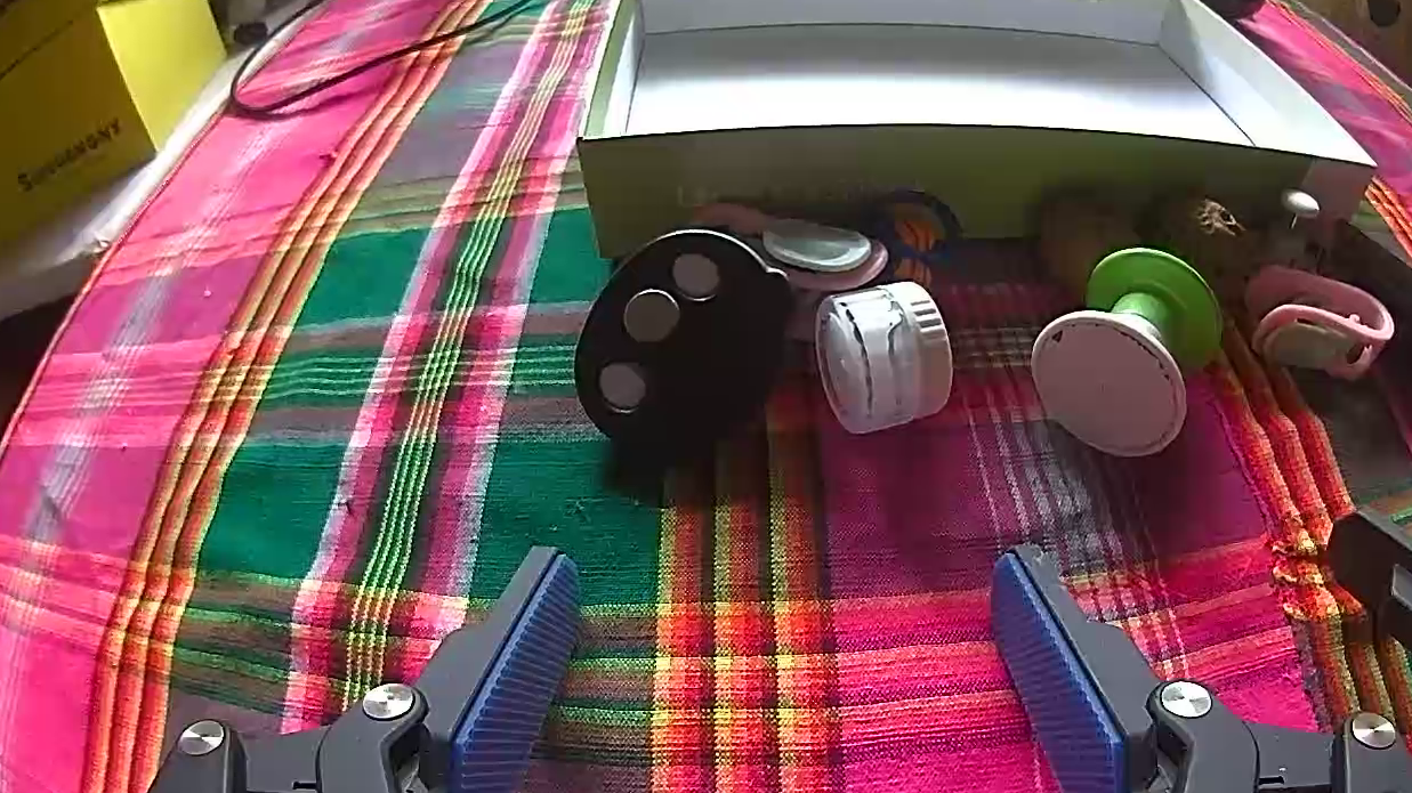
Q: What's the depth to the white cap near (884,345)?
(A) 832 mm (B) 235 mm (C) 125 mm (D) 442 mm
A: (C) 125 mm
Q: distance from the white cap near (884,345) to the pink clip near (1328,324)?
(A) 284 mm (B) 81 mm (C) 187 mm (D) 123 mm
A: (D) 123 mm
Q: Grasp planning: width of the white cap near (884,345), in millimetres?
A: 24 mm.
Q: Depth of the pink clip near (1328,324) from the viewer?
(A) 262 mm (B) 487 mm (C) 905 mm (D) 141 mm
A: (D) 141 mm
